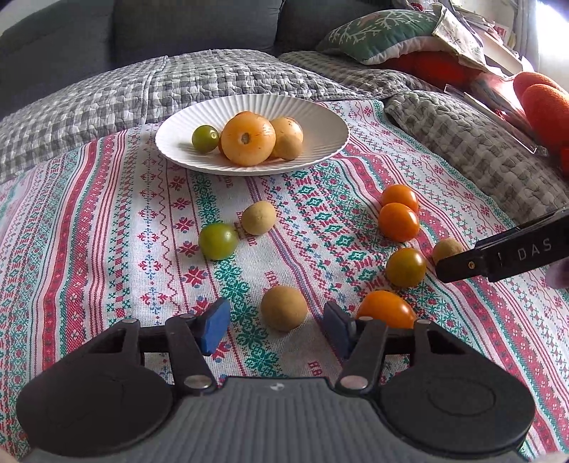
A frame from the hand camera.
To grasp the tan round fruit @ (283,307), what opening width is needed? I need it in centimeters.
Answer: About 2.8 centimeters.
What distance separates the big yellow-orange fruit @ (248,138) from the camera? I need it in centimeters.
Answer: About 22.1 centimeters.
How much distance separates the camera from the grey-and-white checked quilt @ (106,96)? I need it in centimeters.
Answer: That's 31.8 centimeters.
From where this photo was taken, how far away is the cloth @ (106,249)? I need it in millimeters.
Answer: It's roughly 182 millimeters from the lens.
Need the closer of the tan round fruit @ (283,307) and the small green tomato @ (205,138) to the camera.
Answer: Should be the tan round fruit.
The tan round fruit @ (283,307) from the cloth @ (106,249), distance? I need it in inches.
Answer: roughly 5.9 inches
